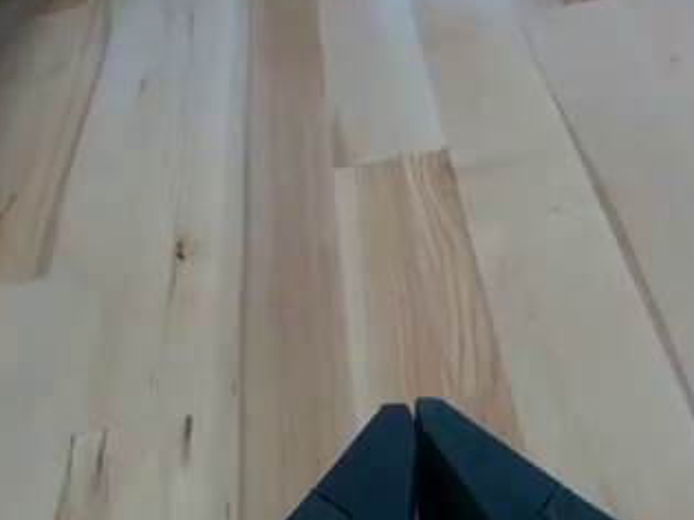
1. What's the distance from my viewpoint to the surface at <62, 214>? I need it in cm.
29.0
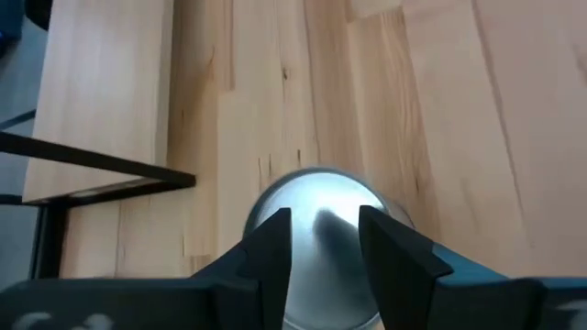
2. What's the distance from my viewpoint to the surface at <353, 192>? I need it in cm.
11.9
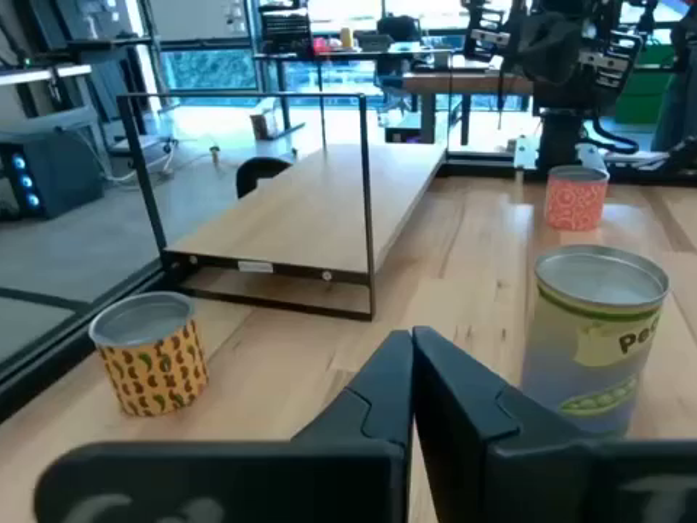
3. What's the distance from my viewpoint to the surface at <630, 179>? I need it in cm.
65.7
